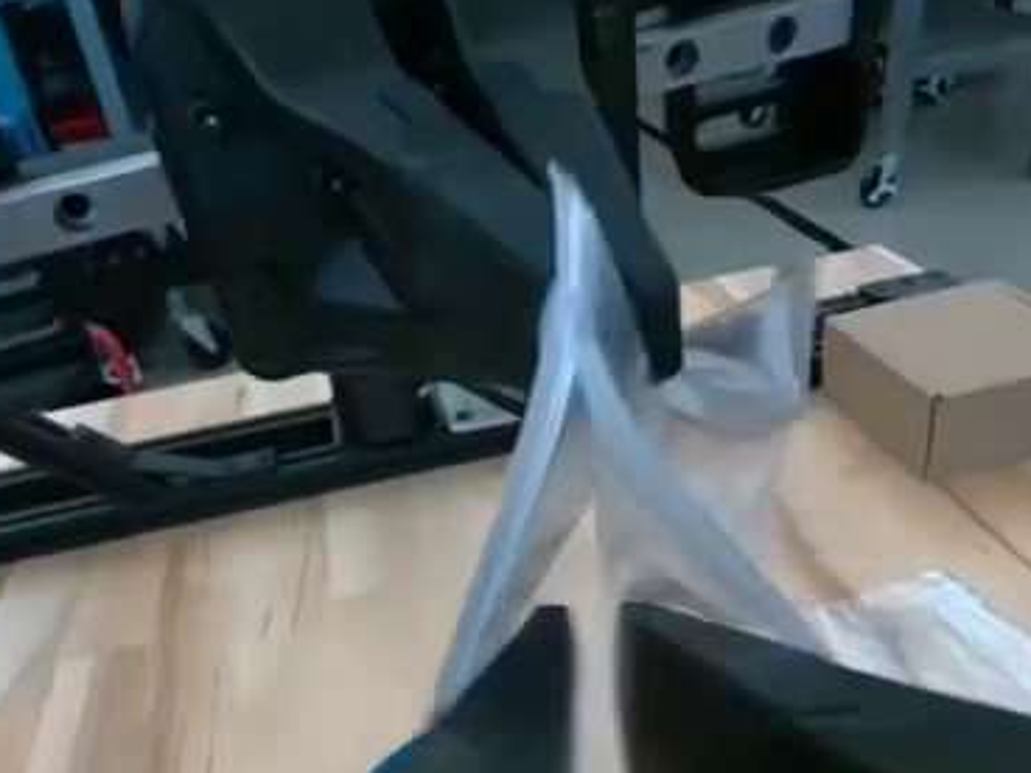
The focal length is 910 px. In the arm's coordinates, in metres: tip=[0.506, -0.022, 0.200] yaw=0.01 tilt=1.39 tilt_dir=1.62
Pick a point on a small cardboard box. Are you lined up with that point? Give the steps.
Small cardboard box: pixel (979, 382)
Spot straight below the gripper: (593, 635)
Offset right in the picture ≈ 0.196 m
Offset up in the picture ≈ 0.316 m
Picture right, in the arm's axes = (cos(yaw), sin(yaw)) = (cos(0.01), sin(0.01)) = (1.000, 0.010)
Picture up, in the arm's axes = (-sin(yaw), cos(yaw)) = (-0.010, 1.000)
Move = offset right × picture right + offset up × picture up = 0.196 × (1.000, 0.010) + 0.316 × (-0.010, 1.000) = (0.193, 0.318) m
Goal = tip + move = (0.506, -0.022) + (0.193, 0.318) = (0.699, 0.296) m
Distance to move = √(0.193² + 0.318²) = 0.372 m
Lined up (within 0.02 m)? 0.372 ≥ 0.02, so no
